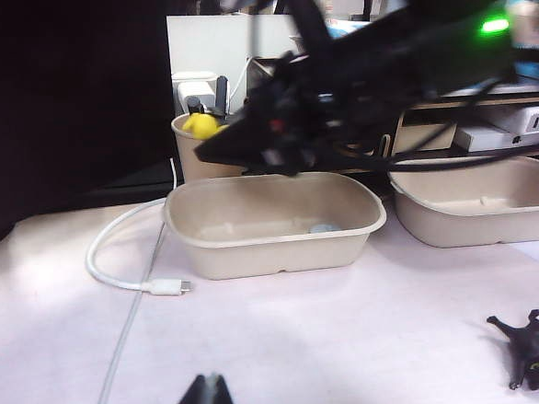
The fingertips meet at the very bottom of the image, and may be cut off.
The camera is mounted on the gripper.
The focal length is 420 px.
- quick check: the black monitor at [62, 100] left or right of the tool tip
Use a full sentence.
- To bring the tool in line with the black monitor at [62, 100], nudge it left.
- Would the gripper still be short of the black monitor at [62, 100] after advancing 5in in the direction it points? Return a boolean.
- true
